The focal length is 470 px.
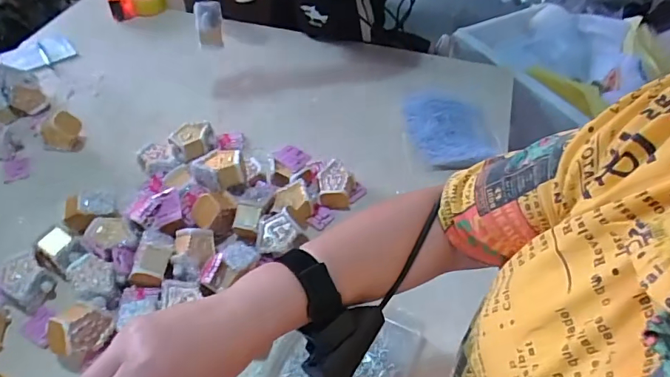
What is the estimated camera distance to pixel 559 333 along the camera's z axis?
0.262 meters

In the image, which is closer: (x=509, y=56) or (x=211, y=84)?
(x=211, y=84)

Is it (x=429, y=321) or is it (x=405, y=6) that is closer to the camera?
(x=429, y=321)

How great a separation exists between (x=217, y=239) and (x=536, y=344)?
1.996ft

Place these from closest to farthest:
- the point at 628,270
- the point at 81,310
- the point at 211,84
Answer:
1. the point at 628,270
2. the point at 81,310
3. the point at 211,84

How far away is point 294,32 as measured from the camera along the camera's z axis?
1207mm

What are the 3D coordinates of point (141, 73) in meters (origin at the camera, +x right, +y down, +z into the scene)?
(-0.451, -0.268, 1.091)

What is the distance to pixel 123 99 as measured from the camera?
3.464 feet

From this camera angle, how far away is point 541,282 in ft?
0.929

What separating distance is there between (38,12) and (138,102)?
1846 millimetres

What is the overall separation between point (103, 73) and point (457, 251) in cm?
98.1

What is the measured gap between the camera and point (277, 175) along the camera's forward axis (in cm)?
82.9

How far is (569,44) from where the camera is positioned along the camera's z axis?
129.0 cm

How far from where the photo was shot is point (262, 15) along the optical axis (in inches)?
45.82

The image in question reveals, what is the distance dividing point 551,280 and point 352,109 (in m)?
0.838

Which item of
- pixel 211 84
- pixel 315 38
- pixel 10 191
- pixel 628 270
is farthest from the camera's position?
pixel 315 38

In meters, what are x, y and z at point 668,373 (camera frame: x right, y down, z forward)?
(0.129, 0.072, 0.181)

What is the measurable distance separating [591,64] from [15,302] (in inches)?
53.99

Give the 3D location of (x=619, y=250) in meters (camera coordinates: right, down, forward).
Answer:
(0.149, 0.032, 0.245)

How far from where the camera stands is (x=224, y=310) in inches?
12.60

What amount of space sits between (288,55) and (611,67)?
83.3 cm

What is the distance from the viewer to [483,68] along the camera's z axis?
3.711 ft

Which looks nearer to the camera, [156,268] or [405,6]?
[156,268]
